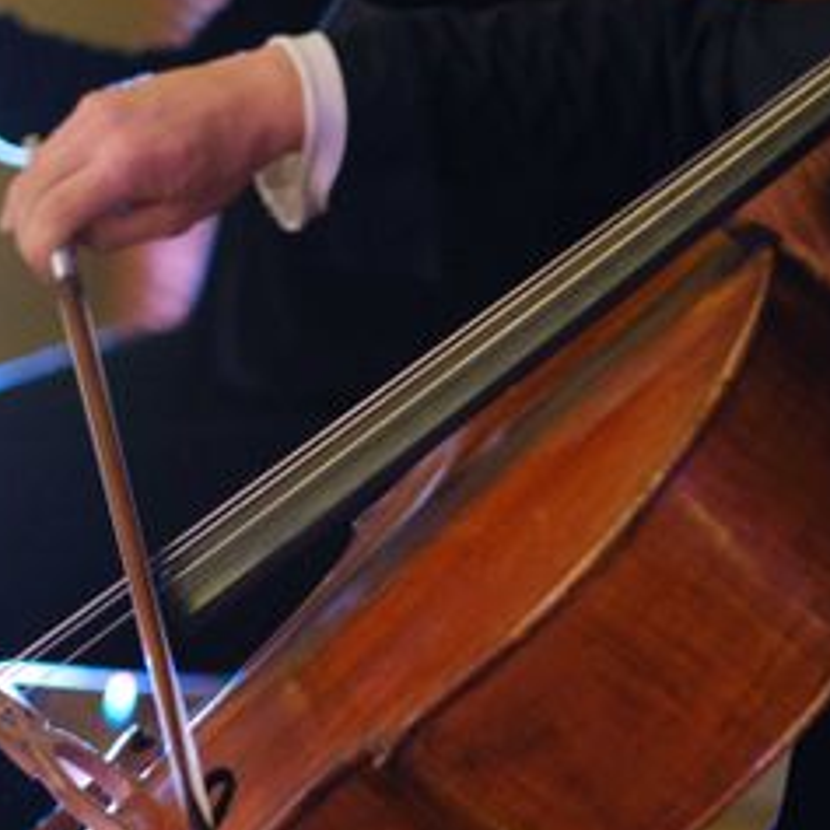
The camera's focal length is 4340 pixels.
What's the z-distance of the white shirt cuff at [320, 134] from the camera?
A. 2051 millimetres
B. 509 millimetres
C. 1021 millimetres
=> A
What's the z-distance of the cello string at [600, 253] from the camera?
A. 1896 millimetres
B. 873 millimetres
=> A
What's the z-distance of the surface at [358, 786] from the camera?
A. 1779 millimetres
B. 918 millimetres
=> A
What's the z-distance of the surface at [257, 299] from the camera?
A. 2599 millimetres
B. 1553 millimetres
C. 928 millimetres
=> A
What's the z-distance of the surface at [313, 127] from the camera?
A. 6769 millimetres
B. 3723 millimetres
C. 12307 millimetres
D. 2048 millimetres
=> D
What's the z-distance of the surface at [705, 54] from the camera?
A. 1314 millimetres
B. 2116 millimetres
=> B
